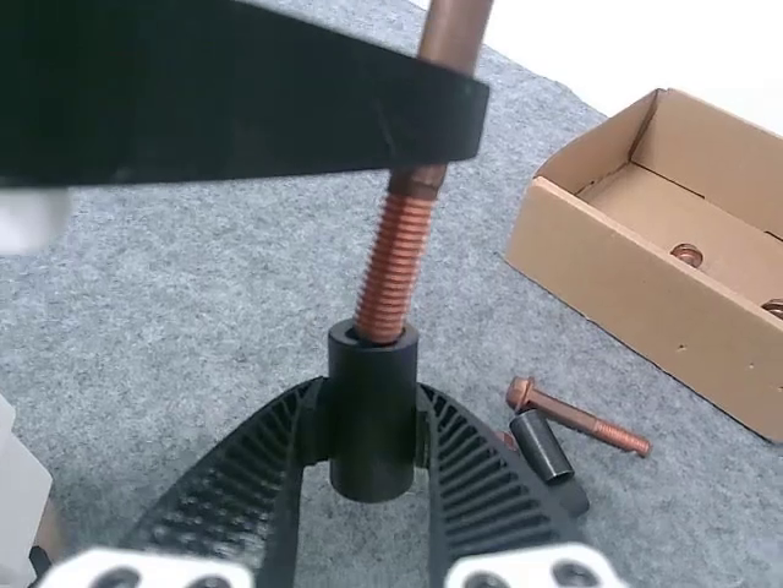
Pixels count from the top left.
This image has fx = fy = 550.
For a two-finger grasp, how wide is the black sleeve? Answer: ~22 millimeters
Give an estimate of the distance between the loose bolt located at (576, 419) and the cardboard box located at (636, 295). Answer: ~79 millimeters
